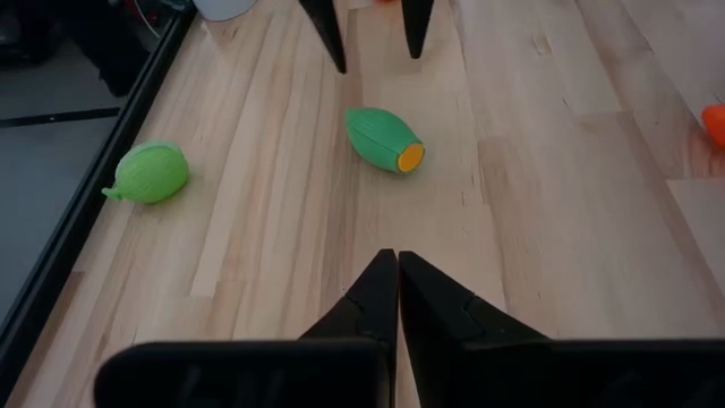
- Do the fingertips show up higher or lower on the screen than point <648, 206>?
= Lower
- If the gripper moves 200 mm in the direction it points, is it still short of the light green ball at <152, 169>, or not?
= Yes
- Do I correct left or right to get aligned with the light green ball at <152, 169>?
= left
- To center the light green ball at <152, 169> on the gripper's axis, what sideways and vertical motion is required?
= 215 mm to the left, 29 mm down
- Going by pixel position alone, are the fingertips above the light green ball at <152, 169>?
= No
